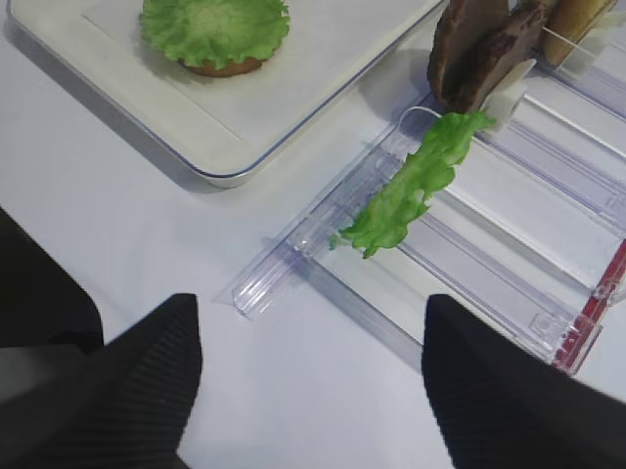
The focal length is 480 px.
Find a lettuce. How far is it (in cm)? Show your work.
Position in the image: (381, 227)
Edge pixels: (361, 247), (481, 111)
Size in pixels = sqrt((481 - 361)**2 + (247 - 111)**2) = 181 px
Actual size ~ 9.3 cm
Depth = focal length * actual size / size in pixels = 480 * 9.3 / 181 = 24.7 cm
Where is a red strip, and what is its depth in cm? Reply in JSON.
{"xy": [594, 310], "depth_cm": 30.5}
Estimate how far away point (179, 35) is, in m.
0.367
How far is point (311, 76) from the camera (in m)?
0.382
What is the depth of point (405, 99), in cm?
38.1
